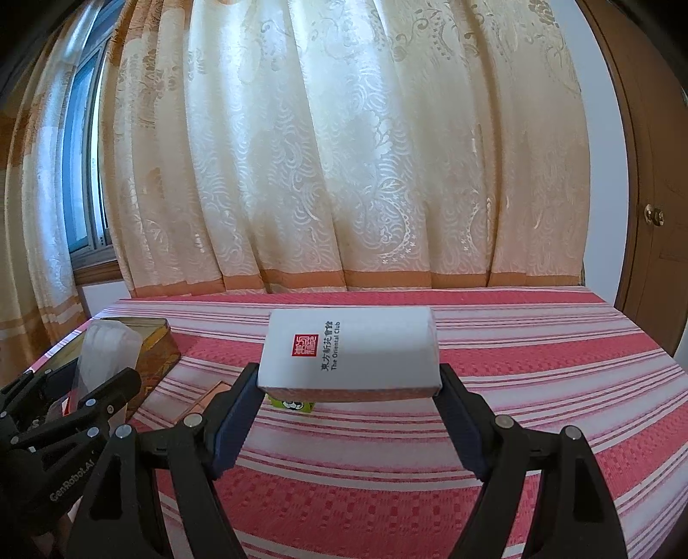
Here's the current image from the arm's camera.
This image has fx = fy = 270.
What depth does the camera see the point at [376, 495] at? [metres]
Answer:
0.139 metres.
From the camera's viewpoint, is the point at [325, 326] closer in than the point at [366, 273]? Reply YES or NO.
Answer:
YES.
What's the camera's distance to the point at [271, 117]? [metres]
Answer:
0.343 metres.
